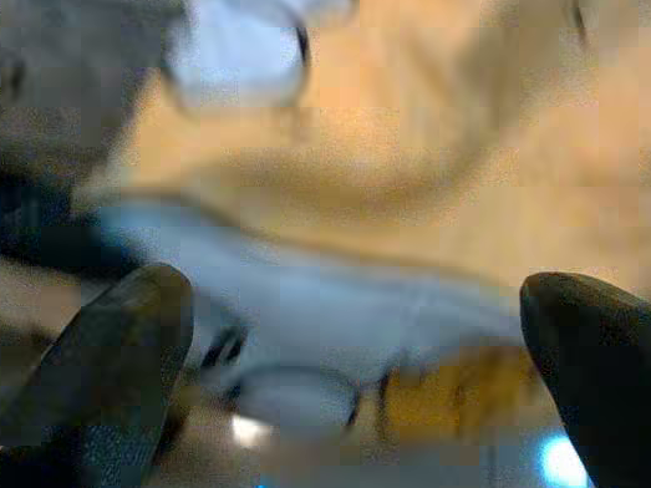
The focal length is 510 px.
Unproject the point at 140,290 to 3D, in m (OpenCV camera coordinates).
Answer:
(-0.031, 0.008, 0.085)

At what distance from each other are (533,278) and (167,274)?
0.232ft

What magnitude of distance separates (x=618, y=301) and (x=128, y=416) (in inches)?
2.96

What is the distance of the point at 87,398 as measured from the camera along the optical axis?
0.061 metres

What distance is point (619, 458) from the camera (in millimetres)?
75

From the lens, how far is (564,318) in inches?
3.48

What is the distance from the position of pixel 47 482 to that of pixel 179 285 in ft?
0.153

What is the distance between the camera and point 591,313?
81 mm

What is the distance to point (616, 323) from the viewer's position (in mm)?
76

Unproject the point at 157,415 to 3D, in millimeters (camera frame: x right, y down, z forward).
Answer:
(-28, 28, 84)

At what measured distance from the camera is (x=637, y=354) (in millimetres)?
70

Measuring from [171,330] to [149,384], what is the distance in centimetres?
1.3

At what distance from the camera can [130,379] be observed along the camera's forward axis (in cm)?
7.0

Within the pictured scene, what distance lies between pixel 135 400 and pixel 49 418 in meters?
0.015

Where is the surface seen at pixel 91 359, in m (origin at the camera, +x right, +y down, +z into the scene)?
(-0.031, 0.015, 0.066)

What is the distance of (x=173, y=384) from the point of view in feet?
0.312

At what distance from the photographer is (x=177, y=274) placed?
0.335 ft
